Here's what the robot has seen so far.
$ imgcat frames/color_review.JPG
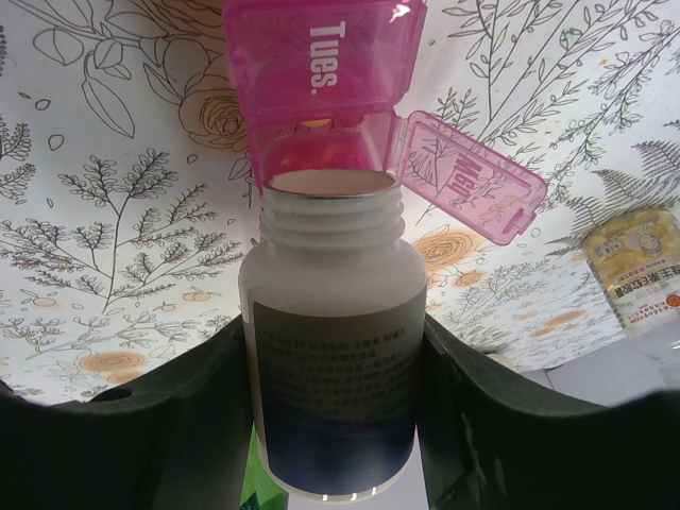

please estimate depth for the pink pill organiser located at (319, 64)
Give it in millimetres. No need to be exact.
roughly 91 mm
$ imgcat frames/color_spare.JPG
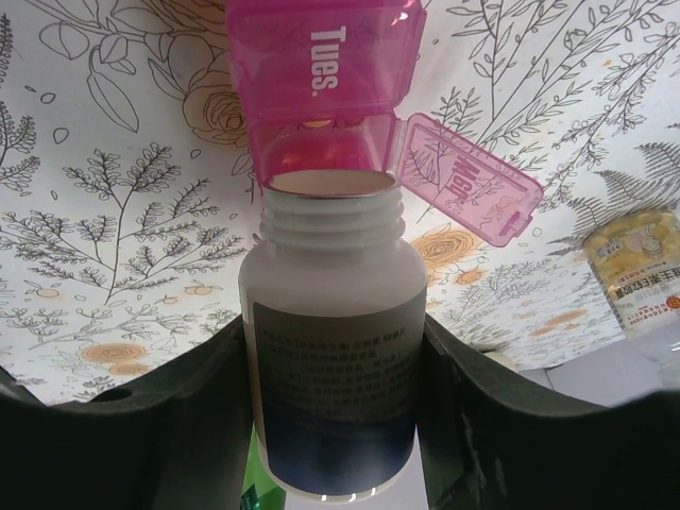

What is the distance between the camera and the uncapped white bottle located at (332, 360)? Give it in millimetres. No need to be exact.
roughly 96 mm
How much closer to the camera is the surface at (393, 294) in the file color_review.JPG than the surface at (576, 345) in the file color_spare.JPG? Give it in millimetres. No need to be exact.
476 mm
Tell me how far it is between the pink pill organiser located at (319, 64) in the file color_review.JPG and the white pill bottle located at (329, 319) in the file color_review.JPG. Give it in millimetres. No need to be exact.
roughly 56 mm
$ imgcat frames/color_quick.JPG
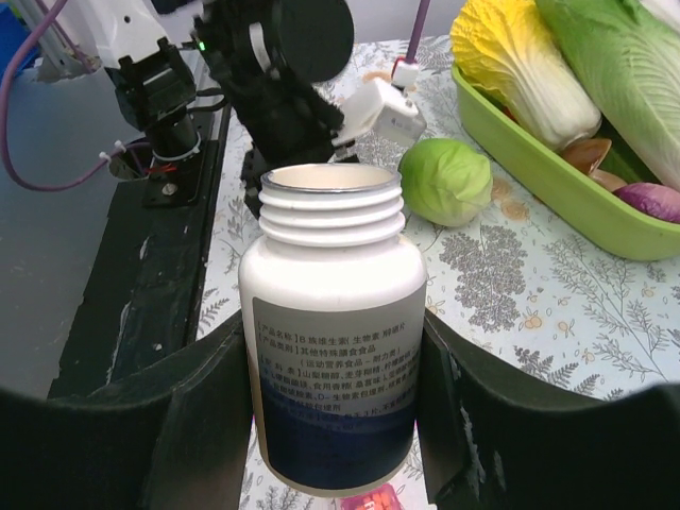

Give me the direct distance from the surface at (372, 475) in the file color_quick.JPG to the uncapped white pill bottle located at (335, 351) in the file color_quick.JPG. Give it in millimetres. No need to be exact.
roughly 43 mm
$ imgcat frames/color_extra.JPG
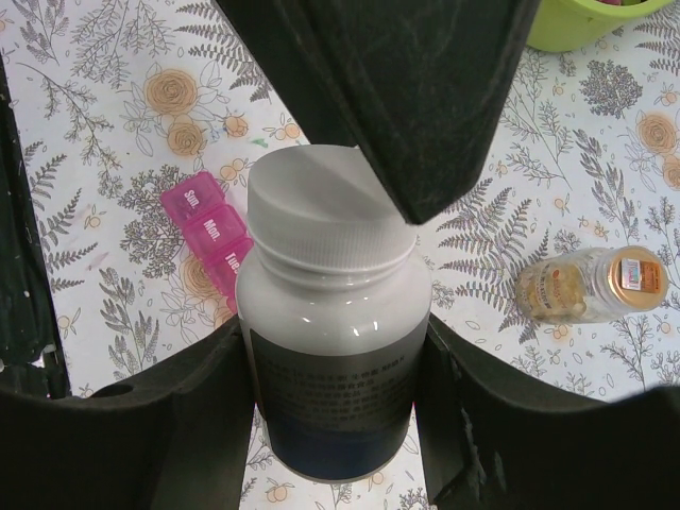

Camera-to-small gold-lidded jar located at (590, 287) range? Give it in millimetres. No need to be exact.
roughly 255 mm
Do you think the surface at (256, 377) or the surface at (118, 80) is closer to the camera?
the surface at (256, 377)
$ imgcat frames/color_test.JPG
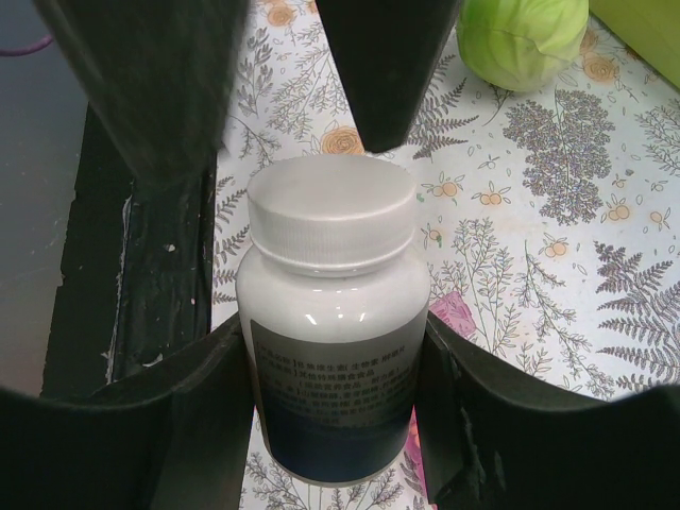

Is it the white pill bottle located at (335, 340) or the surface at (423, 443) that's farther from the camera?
the surface at (423, 443)
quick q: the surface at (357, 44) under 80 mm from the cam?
no
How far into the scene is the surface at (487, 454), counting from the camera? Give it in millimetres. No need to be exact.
roughly 70 mm
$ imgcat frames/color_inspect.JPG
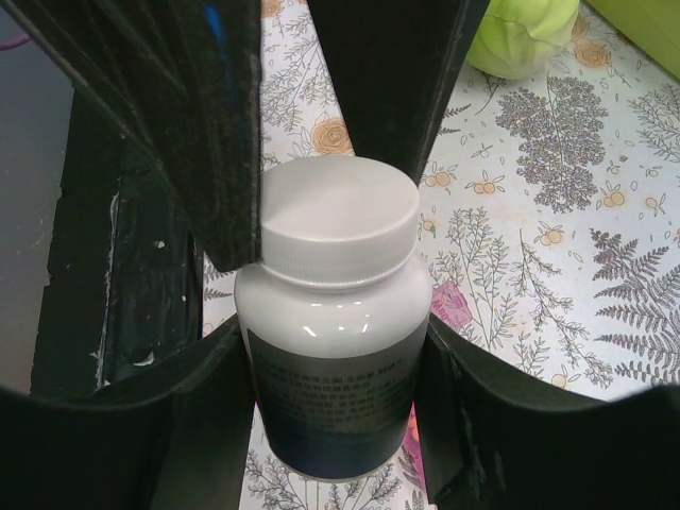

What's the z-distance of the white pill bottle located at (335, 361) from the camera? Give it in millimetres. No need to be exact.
roughly 92 mm
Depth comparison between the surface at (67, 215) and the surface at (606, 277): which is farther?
the surface at (67, 215)
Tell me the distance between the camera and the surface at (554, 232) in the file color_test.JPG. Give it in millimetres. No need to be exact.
roughly 319 mm
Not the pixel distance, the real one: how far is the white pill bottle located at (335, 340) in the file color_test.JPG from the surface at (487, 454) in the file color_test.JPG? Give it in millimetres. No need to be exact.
roughly 36 mm
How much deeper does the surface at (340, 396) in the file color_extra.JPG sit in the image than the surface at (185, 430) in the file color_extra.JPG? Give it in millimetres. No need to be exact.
roughly 27 mm
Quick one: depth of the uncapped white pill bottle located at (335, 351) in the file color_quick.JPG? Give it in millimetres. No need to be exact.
roughly 95 mm
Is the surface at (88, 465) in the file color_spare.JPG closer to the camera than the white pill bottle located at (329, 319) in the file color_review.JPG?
yes
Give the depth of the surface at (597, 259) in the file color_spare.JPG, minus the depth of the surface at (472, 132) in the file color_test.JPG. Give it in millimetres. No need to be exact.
-114 mm
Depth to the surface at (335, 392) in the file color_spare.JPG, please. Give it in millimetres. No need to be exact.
roughly 99 mm
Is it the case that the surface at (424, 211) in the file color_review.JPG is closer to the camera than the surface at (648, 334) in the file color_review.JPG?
yes
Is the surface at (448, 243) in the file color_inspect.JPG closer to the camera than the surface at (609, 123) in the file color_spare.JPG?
no
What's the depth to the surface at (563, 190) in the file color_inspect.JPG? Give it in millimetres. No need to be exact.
roughly 322 mm
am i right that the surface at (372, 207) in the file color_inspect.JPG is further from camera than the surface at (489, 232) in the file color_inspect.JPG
no
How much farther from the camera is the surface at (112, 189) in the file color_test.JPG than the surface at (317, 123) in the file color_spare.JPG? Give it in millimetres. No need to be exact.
266 mm
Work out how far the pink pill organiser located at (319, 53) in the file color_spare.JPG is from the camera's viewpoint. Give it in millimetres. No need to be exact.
roughly 84 mm
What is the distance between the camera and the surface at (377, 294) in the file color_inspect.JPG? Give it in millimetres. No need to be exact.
roughly 90 mm
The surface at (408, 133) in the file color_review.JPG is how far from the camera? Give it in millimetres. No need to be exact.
roughly 108 mm
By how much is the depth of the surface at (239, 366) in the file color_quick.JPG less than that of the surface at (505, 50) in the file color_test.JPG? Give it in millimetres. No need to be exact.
195 mm
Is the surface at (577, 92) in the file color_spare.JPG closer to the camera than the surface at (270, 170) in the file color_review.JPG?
no
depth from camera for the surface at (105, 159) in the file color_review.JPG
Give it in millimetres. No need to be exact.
roughly 126 mm
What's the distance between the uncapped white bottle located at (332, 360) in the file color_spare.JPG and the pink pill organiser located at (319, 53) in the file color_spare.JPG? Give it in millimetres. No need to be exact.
roughly 66 mm
